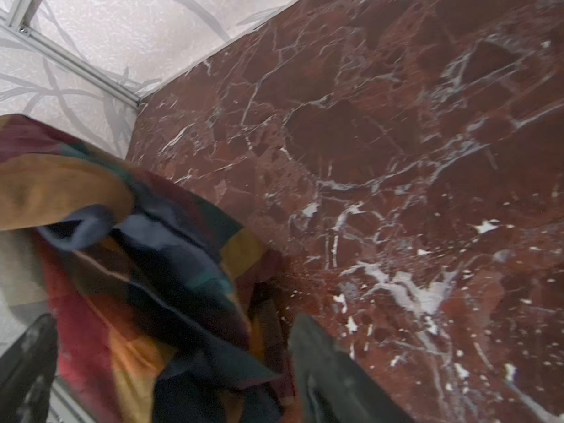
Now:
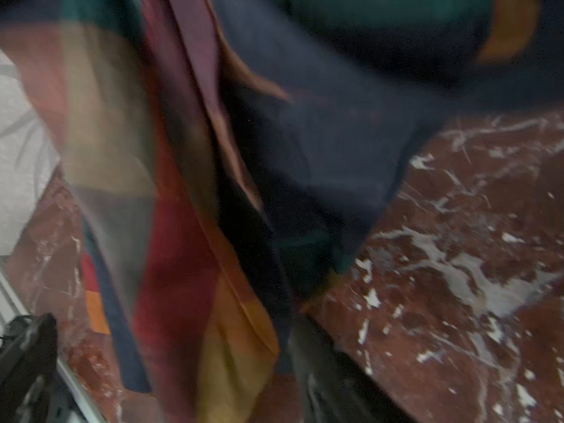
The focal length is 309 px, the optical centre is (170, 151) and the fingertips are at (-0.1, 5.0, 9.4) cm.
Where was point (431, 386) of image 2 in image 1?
[404, 384]
